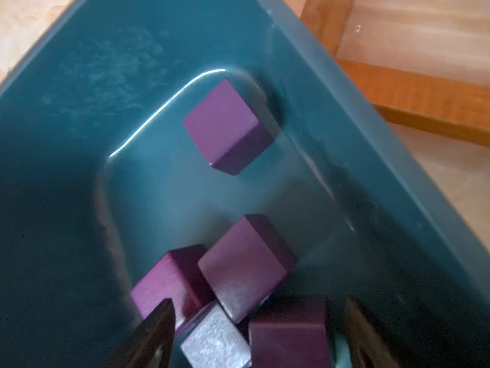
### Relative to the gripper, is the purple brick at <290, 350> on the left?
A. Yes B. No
B

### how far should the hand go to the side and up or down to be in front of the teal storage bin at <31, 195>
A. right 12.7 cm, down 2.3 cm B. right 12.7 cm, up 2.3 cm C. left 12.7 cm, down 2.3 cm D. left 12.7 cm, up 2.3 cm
D

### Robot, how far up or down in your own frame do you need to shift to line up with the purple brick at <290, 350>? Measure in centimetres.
down 0.2 cm

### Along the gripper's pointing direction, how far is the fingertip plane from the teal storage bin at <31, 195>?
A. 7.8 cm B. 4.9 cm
B

